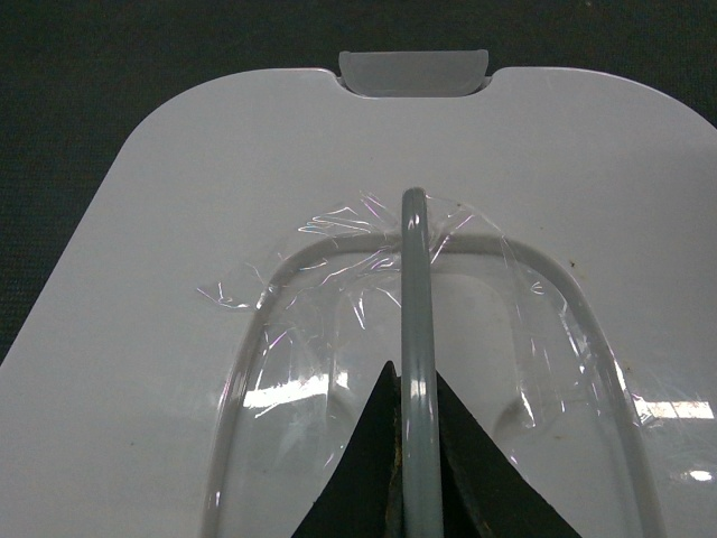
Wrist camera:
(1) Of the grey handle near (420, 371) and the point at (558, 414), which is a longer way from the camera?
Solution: The point at (558, 414)
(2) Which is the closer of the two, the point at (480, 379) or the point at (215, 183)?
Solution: The point at (480, 379)
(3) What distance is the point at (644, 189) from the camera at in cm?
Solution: Around 15.2 centimeters
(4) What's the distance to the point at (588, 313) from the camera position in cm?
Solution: Around 12.5 centimeters
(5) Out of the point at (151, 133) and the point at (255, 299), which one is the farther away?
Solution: The point at (151, 133)
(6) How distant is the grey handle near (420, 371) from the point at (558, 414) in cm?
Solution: Around 5.4 centimeters
